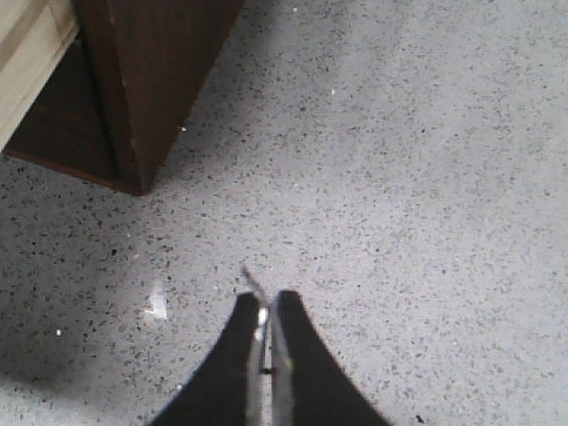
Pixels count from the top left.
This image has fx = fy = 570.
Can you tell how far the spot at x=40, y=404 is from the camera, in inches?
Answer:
9.9 inches
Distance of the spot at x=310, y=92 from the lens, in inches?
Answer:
13.8 inches
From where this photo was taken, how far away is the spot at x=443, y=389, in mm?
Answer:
275 millimeters
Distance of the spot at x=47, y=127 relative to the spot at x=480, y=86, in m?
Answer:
0.260 meters
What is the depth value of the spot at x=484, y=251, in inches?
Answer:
12.2 inches
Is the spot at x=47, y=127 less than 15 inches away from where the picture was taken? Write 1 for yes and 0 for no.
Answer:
1
